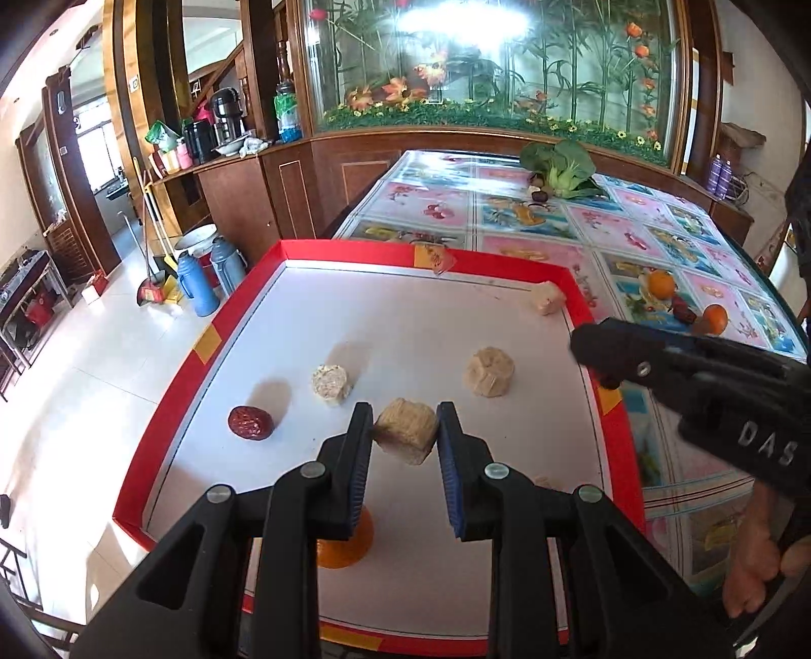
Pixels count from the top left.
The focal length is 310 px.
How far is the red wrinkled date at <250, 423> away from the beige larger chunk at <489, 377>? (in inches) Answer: 5.1 inches
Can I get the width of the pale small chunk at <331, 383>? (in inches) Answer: 0.9 inches
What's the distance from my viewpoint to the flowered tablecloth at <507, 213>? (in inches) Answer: 14.6 inches
